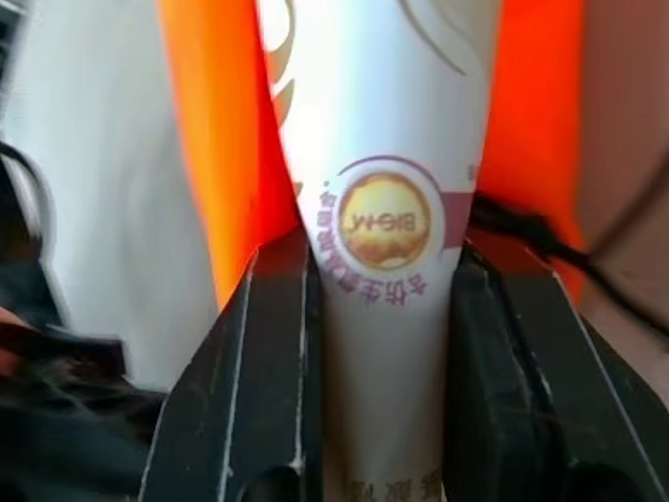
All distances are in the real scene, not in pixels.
Distance from the point at (293, 61) to the point at (531, 399)? 41 mm
Distance from the point at (609, 402) to the point at (461, 366)? 14 mm
Distance from the point at (440, 30) to the point at (397, 309)? 29 mm
